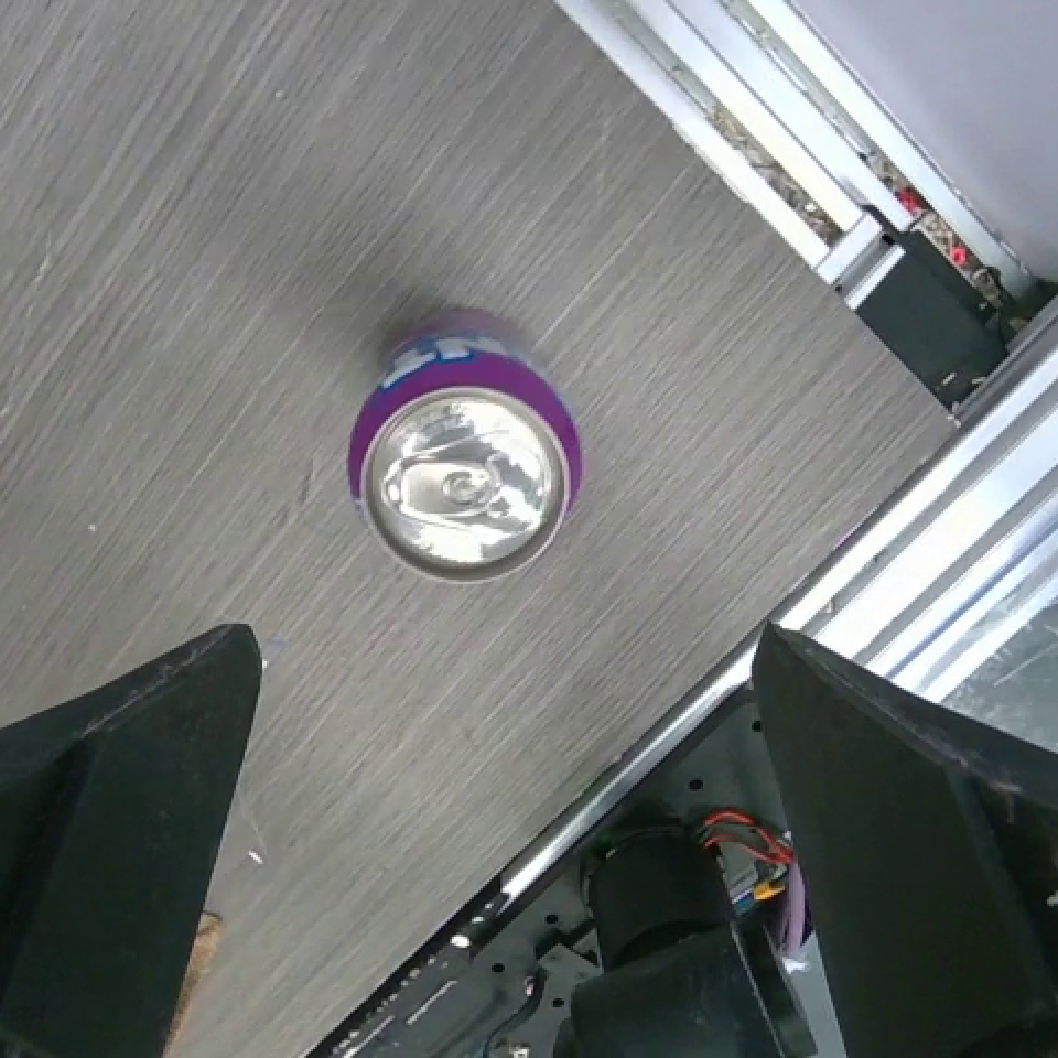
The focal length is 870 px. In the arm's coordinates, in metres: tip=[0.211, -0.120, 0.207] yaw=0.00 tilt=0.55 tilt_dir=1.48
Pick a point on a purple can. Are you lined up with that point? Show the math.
Purple can: at (468, 470)
Where the gripper would land: (488, 501)
Error right in the image ~ -0.005 m
Error up in the image ~ 0.008 m
Image right, in the arm's axes = (cos(yaw), sin(yaw)) = (cos(0.00), sin(0.00)) = (1.000, 0.000)
Image up, in the arm's axes = (-sin(yaw), cos(yaw)) = (0.000, 1.000)
Move = error right * image right + error up * image up = -0.005 * (1.000, 0.000) + 0.008 * (0.000, 1.000) = (-0.005, 0.008) m
Goal = tip + move = (0.211, -0.120) + (-0.005, 0.008) = (0.206, -0.112) m
Distance to move = sqrt((-0.005)**2 + 0.008**2) = 0.009 m
Lined up (within 0.02 m)? 0.009 < 0.02, so yes
